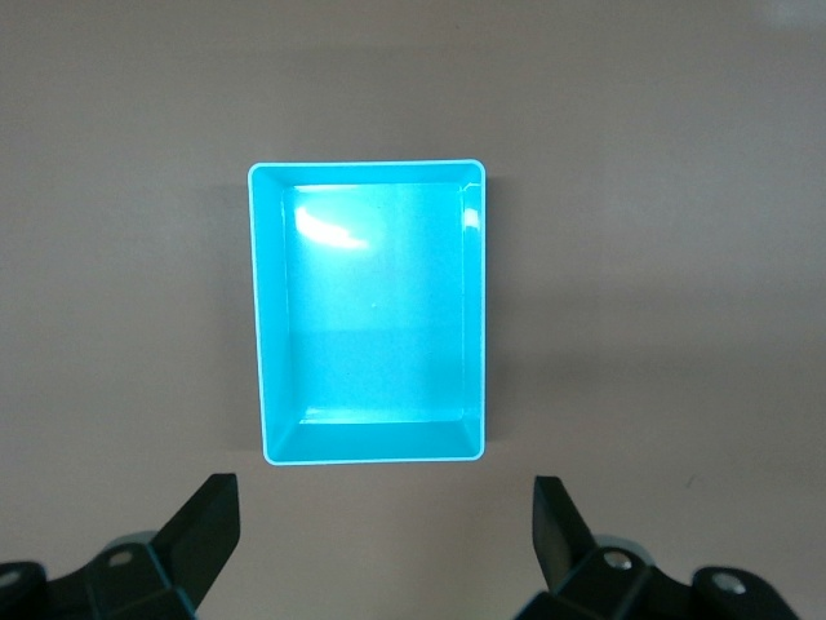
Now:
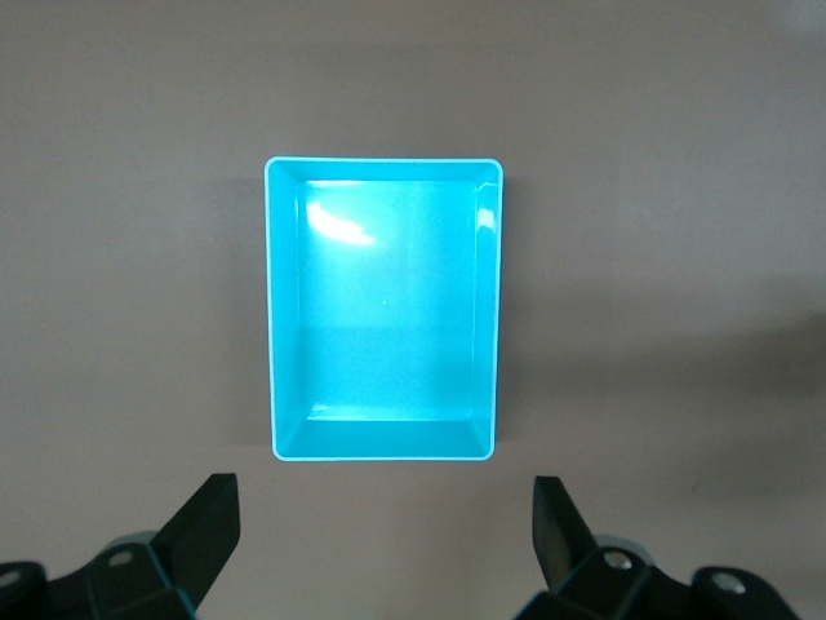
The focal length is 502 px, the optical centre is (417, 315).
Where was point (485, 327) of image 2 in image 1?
[473, 327]
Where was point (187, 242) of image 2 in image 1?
[176, 249]
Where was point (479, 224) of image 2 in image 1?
[465, 224]
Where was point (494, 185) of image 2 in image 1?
[478, 185]
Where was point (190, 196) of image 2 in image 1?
[177, 204]
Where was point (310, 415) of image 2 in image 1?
[302, 419]
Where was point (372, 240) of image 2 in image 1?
[359, 243]
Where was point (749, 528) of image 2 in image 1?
[745, 522]
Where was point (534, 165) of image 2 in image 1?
[519, 165]
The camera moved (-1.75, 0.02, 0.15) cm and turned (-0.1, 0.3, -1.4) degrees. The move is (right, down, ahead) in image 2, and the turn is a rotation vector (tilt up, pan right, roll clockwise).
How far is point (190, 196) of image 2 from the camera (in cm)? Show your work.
Match in image 1: (177, 204)
Lens distortion: small
Corrected for the turn = (177, 204) rotated by (0.1, -0.3, 1.4) degrees = (176, 197)
Parallax in x = 176 - 190 = -14 px
Pixels from centre = 176 - 417 = -241 px
Depth = (focal length · move right - pixels from centre · move ahead) / parallax = (502 · (-1.75) - (-241) · 0.15) / (-14) = (-878.5 - (-36.15)) / (-14) = -842.35 / (-14) = 60.2 cm
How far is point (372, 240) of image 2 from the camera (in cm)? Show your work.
Match in image 1: (359, 243)
Lens distortion: small
Corrected for the turn = (359, 243) rotated by (0.1, -0.3, 1.4) degrees = (358, 241)
Parallax in x = 358 - 372 = -14 px
Pixels from centre = 358 - 417 = -59 px
Depth = (focal length · move right - pixels from centre · move ahead) / parallax = (502 · (-1.75) - (-59) · 0.15) / (-14) = (-878.5 - (-8.85)) / (-14) = -869.65 / (-14) = 62.1 cm
